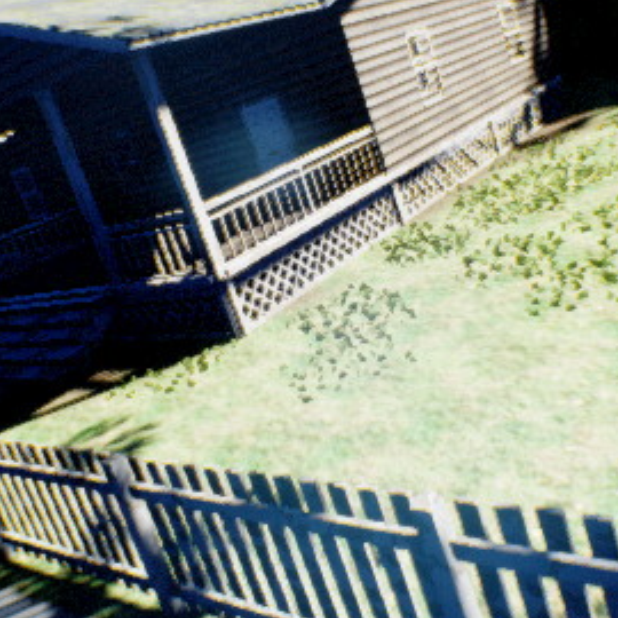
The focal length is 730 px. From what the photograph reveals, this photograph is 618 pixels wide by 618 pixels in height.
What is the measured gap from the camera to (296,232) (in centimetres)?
1190

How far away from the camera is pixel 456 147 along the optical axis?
16.5 m

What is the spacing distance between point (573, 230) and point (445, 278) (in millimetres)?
2009

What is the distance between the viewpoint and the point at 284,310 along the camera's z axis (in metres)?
11.7

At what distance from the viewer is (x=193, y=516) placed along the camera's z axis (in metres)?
4.87

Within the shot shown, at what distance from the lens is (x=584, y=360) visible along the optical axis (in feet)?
23.0

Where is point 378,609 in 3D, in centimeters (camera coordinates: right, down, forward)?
(37, 159, 412)

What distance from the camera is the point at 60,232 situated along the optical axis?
2183cm

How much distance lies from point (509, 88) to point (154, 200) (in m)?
9.68

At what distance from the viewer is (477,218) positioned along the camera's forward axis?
1297cm

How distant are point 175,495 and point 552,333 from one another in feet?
15.2

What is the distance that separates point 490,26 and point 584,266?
11.4 metres

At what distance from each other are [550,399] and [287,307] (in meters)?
5.85

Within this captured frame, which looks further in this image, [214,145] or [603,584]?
[214,145]

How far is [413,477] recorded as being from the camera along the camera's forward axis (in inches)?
242

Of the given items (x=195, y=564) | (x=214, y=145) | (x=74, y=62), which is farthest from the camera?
(x=214, y=145)

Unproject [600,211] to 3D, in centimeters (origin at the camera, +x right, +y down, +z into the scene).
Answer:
(443, -153, 1107)

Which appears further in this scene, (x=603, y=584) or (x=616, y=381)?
(x=616, y=381)

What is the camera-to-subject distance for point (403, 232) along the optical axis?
13.8 m

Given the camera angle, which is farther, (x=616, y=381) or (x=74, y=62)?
(x=74, y=62)

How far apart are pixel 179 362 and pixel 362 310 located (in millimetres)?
2818

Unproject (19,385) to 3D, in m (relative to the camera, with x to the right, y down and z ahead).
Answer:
(-4.92, 1.23, 12.58)

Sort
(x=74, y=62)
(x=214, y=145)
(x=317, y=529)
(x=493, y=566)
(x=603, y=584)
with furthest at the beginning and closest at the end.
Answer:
(x=214, y=145) > (x=74, y=62) > (x=317, y=529) > (x=493, y=566) > (x=603, y=584)
